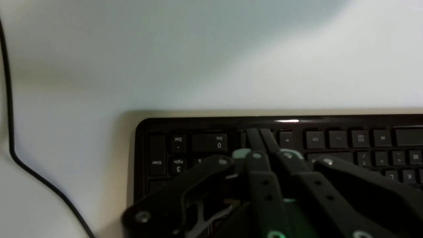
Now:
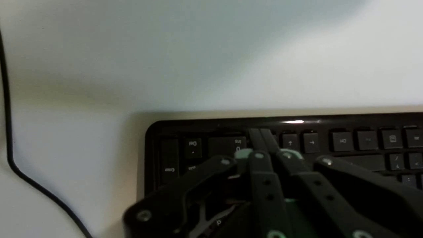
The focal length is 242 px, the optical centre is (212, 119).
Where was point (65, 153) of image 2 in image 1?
[62, 146]
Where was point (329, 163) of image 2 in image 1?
on the gripper
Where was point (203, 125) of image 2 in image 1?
[188, 123]
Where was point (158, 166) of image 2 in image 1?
[147, 160]
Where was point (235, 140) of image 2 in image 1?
[217, 137]
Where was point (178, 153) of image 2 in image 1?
[164, 148]
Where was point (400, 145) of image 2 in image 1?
[368, 144]
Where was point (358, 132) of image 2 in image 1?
[329, 131]
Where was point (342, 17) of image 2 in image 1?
[320, 25]
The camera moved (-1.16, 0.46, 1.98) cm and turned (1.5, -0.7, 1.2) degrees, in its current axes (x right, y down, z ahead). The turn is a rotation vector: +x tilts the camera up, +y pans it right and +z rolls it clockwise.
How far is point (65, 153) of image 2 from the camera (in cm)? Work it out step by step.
Match in image 1: (62, 146)
Lens distortion: small
Corrected for the turn = (62, 146) rotated by (-1.5, 0.7, -1.2) degrees = (66, 155)
Parallax in y = 155 - 153 = 2 px, too small to triangulate
Depth ~ 20.3 cm
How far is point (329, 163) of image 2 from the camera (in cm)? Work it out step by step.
Match in image 1: it moves with the camera, so can't triangulate
Depth ~ 11.7 cm
